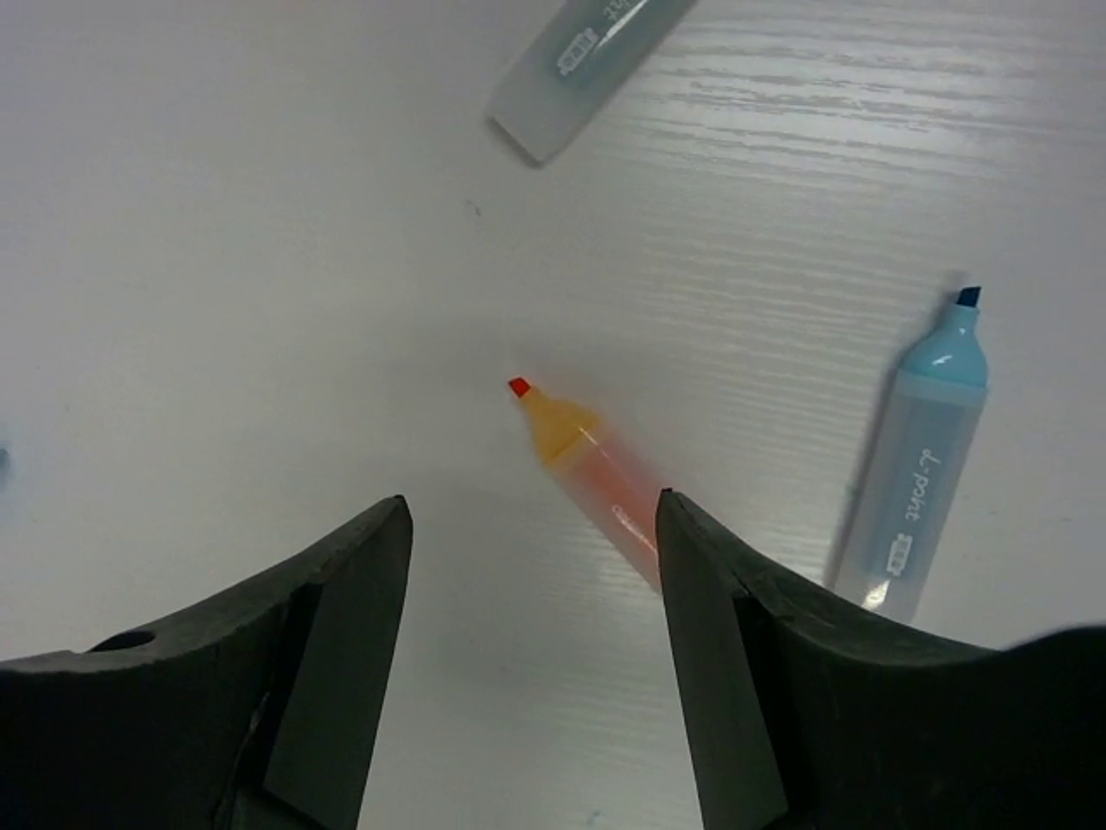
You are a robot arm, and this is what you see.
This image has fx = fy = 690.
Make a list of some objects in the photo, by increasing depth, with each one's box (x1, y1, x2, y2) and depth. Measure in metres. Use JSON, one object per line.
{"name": "blue highlighter", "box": [835, 287, 988, 622], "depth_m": 0.187}
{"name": "orange highlighter", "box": [510, 377, 662, 591], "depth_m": 0.208}

